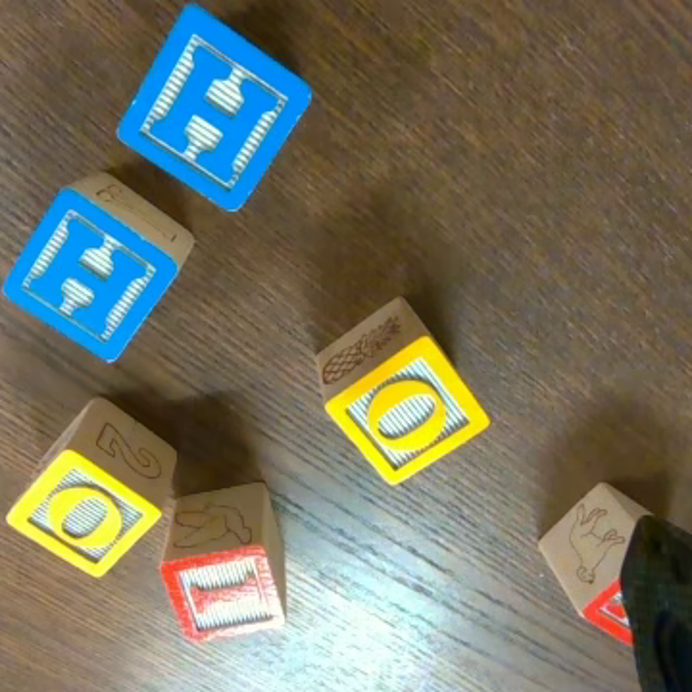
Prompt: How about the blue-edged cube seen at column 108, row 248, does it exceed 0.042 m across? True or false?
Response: false

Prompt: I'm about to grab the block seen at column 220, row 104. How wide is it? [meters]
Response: 0.030

